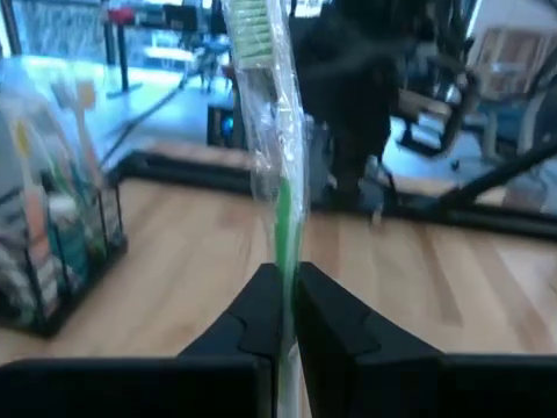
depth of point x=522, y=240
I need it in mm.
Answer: Around 573 millimetres.
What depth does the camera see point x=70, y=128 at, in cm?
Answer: 34.7 centimetres from the camera.
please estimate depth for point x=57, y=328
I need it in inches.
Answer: Its depth is about 13.0 inches.
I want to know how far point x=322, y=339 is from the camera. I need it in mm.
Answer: 73 millimetres, roughly.
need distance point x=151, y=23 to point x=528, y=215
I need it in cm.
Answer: About 432.5 centimetres.
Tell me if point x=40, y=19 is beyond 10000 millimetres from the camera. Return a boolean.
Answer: False
